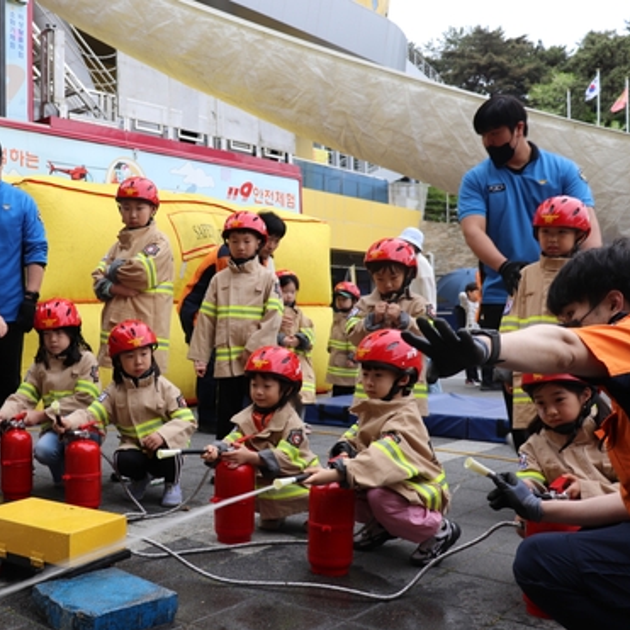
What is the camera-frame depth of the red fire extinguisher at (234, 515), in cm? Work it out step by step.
Edges: (224, 461), (224, 543)
Actual size parallel to the image plane: about 40.2 cm
Size in pixels = 543 - 461 = 82 px
Focal length: about 840 px
Distance from the camera = focal length * actual size / size in pixels = 840 * 40.2 / 82 = 411.8 cm
